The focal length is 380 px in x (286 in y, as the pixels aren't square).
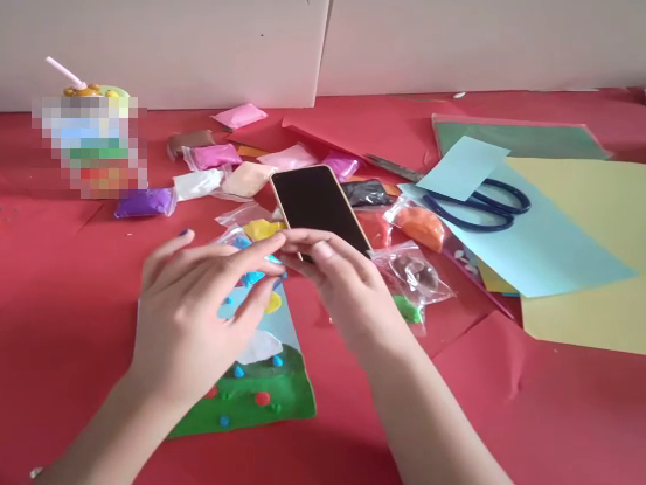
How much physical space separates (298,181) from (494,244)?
0.226 metres

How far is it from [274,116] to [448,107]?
0.882 ft

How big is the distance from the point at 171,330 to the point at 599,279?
407mm

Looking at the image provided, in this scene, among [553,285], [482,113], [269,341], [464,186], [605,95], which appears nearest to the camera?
[269,341]

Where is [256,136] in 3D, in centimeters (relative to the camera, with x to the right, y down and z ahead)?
(-9.5, -20.1, 51.5)

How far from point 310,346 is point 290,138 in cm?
35.0

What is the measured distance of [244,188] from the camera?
17.63 inches

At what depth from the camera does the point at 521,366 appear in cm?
38.9

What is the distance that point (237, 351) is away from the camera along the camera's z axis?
0.237 meters

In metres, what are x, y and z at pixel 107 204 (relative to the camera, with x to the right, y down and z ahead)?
(-0.272, -0.061, 0.435)

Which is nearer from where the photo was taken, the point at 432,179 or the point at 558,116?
the point at 432,179

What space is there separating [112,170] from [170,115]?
0.172 metres

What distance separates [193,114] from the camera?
528 millimetres

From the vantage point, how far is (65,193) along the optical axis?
435 millimetres

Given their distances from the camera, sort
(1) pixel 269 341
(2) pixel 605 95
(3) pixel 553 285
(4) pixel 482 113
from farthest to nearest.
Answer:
(2) pixel 605 95 → (4) pixel 482 113 → (3) pixel 553 285 → (1) pixel 269 341

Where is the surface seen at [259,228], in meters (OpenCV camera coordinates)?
(-0.072, -0.021, 0.415)

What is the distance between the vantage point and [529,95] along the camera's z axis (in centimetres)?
63.8

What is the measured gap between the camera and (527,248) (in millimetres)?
439

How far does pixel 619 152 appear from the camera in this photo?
0.566m

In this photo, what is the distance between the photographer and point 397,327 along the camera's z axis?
279mm

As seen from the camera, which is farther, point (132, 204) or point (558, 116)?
point (558, 116)

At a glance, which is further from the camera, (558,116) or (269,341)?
(558,116)

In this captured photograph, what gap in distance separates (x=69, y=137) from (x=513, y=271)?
1.596ft
